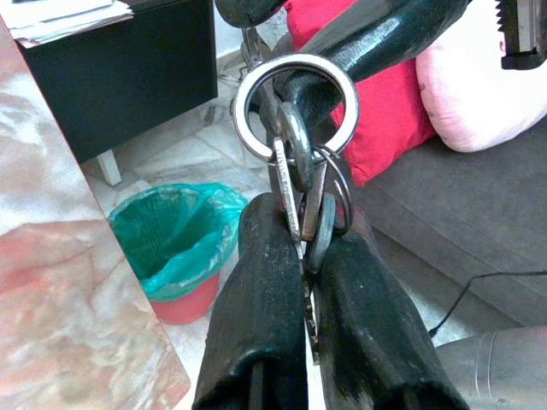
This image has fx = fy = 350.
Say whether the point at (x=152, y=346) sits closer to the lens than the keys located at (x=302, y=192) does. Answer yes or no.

No.

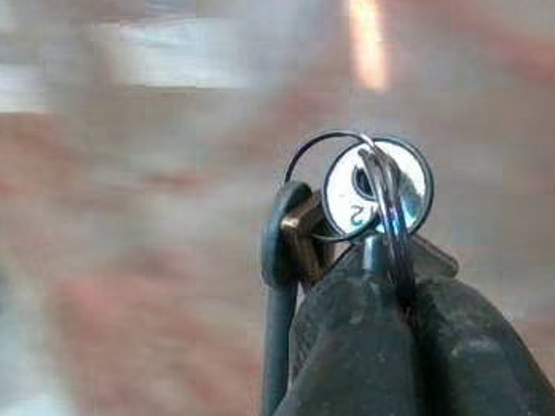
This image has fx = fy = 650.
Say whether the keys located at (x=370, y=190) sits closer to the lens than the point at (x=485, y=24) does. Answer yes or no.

Yes.

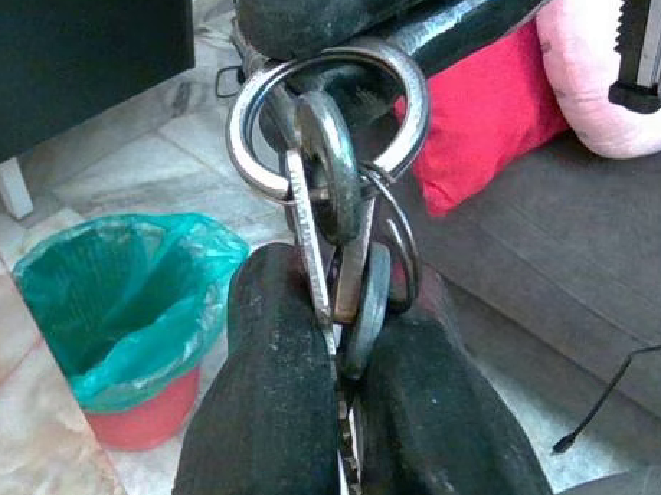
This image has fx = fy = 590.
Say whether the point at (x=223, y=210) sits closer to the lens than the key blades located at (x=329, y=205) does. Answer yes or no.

No.

